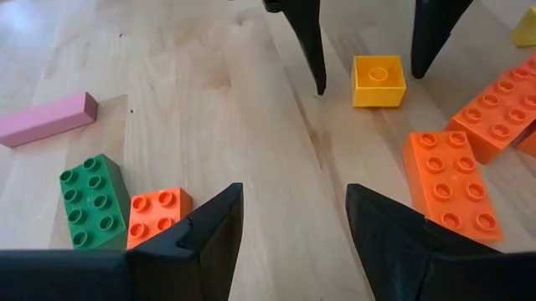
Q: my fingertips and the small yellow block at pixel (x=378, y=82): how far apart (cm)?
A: 11.9
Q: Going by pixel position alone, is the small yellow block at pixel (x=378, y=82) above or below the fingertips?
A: above
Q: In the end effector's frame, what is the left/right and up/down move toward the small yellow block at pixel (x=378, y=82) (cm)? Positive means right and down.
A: 6.4, -3.8
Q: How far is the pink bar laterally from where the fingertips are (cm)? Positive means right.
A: -19.0
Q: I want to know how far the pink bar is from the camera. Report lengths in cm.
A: 21.7
